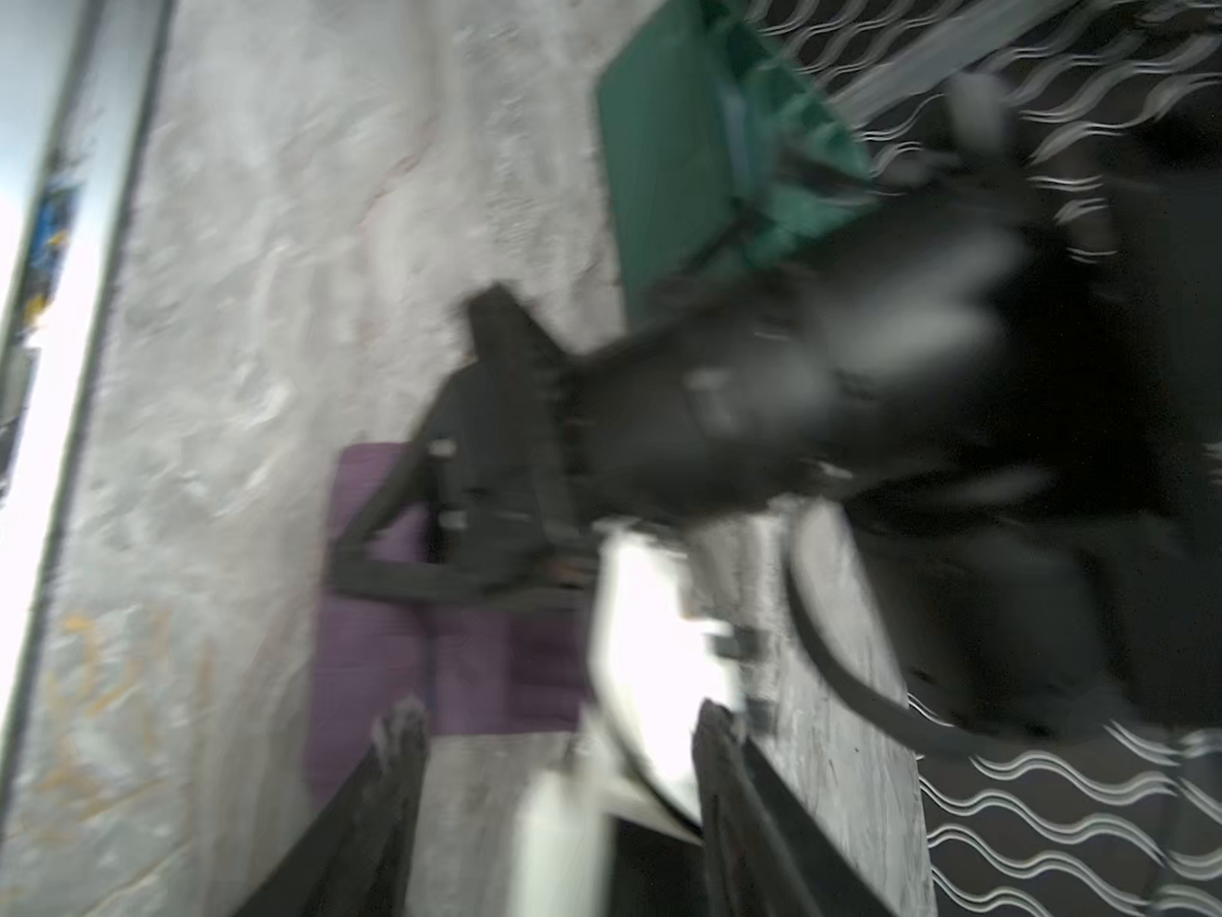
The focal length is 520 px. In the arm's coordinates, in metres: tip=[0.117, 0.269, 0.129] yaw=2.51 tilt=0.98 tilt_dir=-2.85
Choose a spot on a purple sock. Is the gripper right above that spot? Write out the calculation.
Purple sock: pixel (374, 659)
Spot straight below the gripper: (331, 672)
Offset right in the image ≈ 0.011 m
Offset up in the image ≈ 0.003 m
Image right, in the arm's axes = (cos(yaw), sin(yaw)) = (cos(2.51), sin(2.51)) = (-0.807, 0.590)
Image up, in the arm's axes = (-sin(yaw), cos(yaw)) = (-0.590, -0.807)
Move = offset right × image right + offset up × image up = 0.011 × (-0.807, 0.590) + 0.003 × (-0.590, -0.807) = (-0.011, 0.004) m
Goal = tip + move = (0.117, 0.269) + (-0.011, 0.004) = (0.106, 0.273) m
Length of the move = √((-0.011)² + 0.004²) = 0.012 m
Lined up (within 0.02 m)? 0.012 < 0.02, so yes
